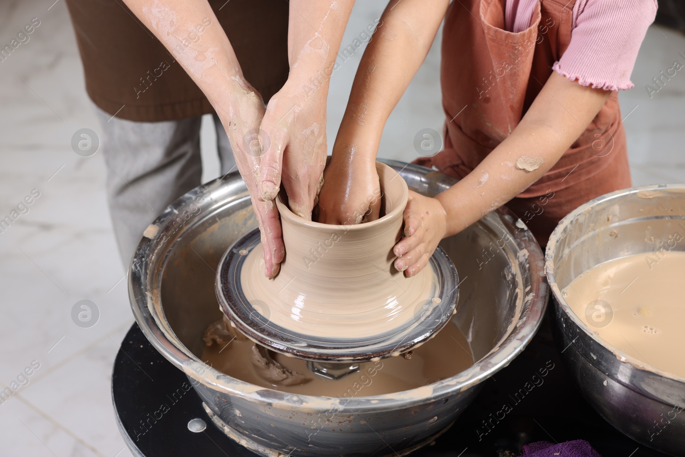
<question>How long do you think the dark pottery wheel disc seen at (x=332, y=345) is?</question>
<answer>The maximum extent of the dark pottery wheel disc seen at (x=332, y=345) is roughly 23.5 centimeters.</answer>
